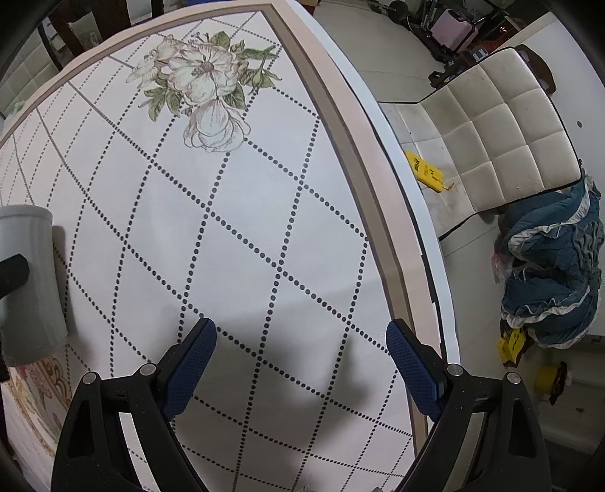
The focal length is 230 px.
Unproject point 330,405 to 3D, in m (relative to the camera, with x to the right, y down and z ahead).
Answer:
(0.023, 0.112, 0.151)

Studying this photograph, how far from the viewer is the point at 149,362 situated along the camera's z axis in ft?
0.41

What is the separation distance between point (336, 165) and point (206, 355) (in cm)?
14.9

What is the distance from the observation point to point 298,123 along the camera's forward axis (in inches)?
6.19

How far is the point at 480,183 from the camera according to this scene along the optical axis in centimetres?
49.1

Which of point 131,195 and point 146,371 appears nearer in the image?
point 146,371

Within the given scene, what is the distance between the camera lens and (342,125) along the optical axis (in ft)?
0.54

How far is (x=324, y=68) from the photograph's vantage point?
165 mm

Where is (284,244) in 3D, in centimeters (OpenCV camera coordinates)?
(-1.0, -0.9, 15.0)

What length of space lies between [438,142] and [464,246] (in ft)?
2.58

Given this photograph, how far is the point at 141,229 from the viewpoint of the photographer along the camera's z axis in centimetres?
13.0

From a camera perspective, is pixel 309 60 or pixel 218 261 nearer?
pixel 218 261

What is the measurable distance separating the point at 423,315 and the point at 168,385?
182 millimetres

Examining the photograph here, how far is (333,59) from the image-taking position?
0.549 feet

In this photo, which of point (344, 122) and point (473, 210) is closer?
point (344, 122)

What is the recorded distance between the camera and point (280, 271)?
0.15 m

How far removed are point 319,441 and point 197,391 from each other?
106 millimetres
